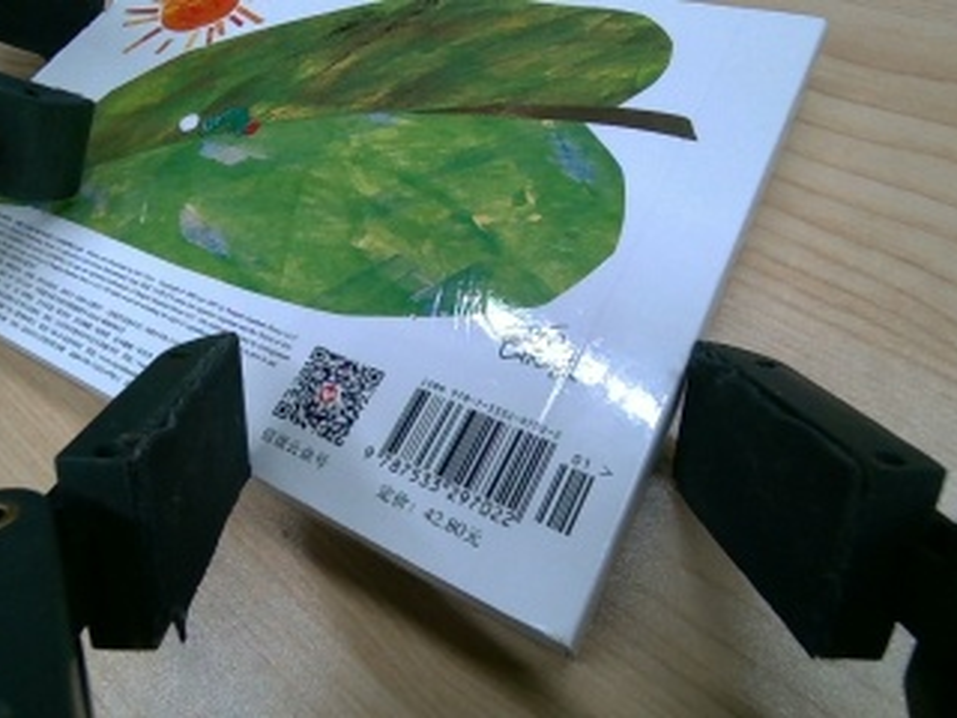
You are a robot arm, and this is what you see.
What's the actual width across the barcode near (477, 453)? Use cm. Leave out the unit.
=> 1.0
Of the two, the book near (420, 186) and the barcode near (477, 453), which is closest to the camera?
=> barcode
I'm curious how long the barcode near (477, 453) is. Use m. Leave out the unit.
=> 0.022
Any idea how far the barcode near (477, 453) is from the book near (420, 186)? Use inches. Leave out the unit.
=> 2.4
